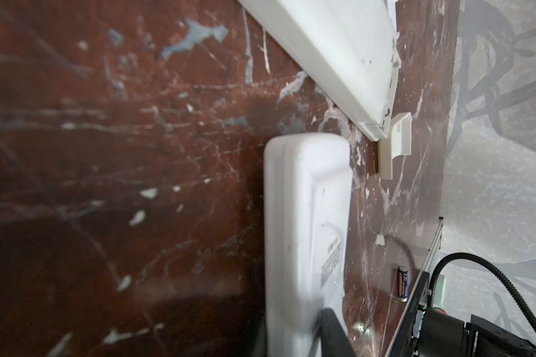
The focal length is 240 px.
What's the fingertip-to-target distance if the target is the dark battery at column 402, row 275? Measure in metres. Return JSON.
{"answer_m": 0.230}

